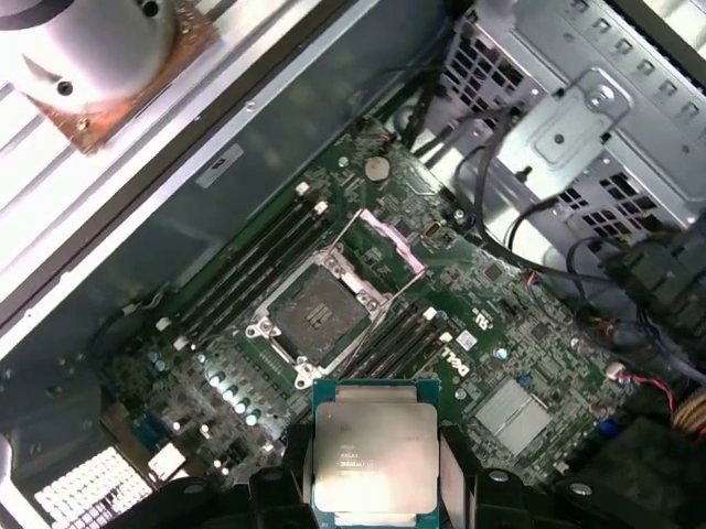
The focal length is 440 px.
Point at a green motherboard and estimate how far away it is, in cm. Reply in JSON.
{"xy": [354, 278], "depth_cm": 33.8}
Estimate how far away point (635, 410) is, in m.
0.323
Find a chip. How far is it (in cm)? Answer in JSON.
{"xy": [324, 311], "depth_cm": 34.0}
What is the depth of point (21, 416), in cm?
22.4
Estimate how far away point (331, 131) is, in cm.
33.2
